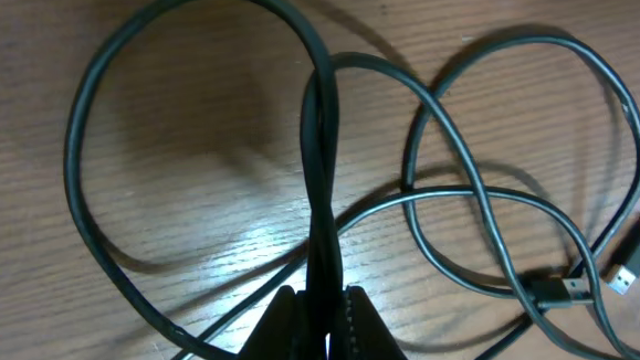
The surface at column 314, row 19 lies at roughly 0.133 metres from the camera.
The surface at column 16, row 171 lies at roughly 0.121 metres from the camera.
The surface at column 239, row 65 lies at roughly 0.130 metres from the camera.
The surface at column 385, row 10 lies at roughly 0.138 metres from the camera.
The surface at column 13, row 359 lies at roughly 0.134 metres from the camera.
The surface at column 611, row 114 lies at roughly 0.175 metres from the camera.
